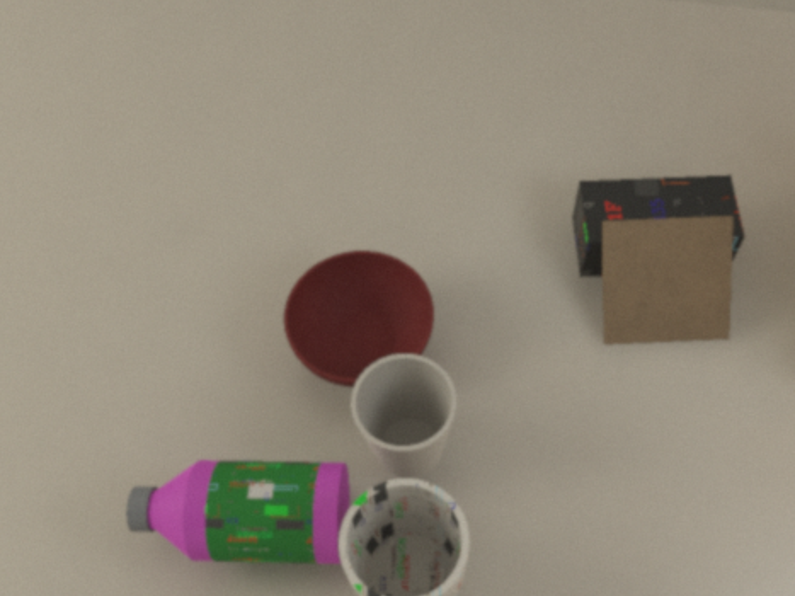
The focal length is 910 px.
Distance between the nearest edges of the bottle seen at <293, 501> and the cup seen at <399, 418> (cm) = 2.0
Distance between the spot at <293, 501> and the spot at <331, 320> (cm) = 17.2
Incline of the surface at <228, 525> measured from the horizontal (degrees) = 33
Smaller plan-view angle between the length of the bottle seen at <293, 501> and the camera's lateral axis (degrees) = 3
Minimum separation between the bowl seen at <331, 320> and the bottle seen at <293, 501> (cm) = 5.7
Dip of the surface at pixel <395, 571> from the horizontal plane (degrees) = 0
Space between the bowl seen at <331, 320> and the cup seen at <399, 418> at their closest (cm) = 0.9
